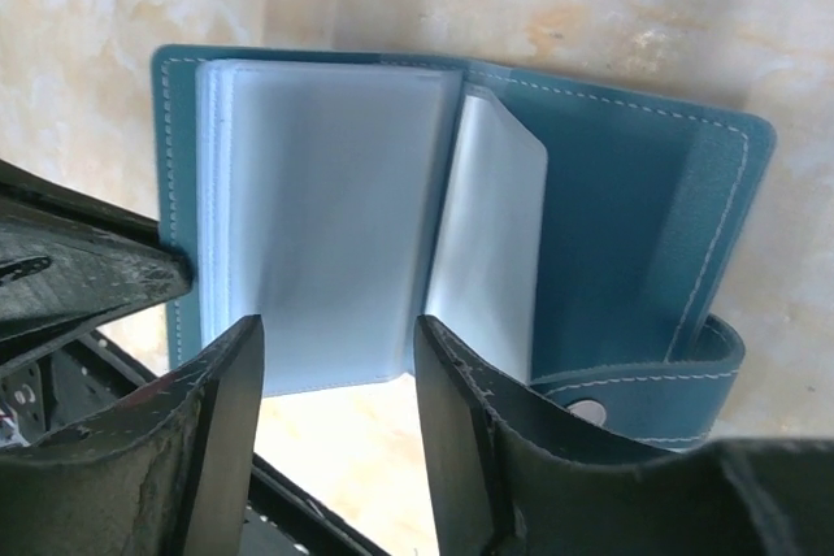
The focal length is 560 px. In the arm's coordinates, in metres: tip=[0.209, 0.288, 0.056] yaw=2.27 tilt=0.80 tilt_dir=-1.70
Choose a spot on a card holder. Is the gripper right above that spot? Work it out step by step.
Card holder: pixel (657, 160)
Where the gripper would land: (348, 319)
Offset right in the image ~ 0.066 m
Offset up in the image ~ 0.046 m
Image right, in the arm's axes = (cos(yaw), sin(yaw)) = (cos(2.27), sin(2.27)) = (-0.644, 0.765)
Image up, in the arm's axes = (-sin(yaw), cos(yaw)) = (-0.765, -0.644)
Move = offset right * image right + offset up * image up = 0.066 * (-0.644, 0.765) + 0.046 * (-0.765, -0.644) = (-0.078, 0.021) m
Target = tip + move = (0.209, 0.288) + (-0.078, 0.021) = (0.131, 0.309) m
Distance to move = sqrt((-0.078)**2 + 0.021**2) = 0.081 m
Lined up (within 0.02 m)? 0.081 >= 0.02, so no
